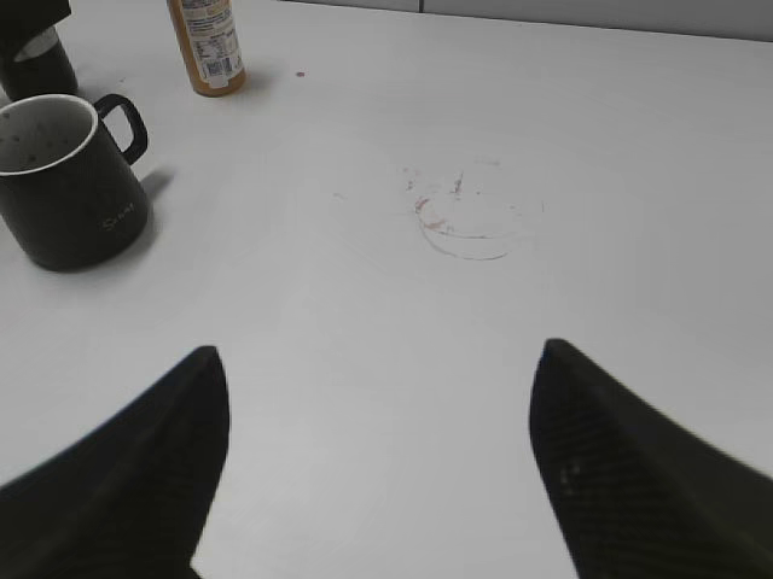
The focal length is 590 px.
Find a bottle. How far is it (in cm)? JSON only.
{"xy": [205, 29], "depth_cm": 49.7}
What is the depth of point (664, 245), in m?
0.42
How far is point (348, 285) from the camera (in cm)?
40.2
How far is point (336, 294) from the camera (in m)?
0.40
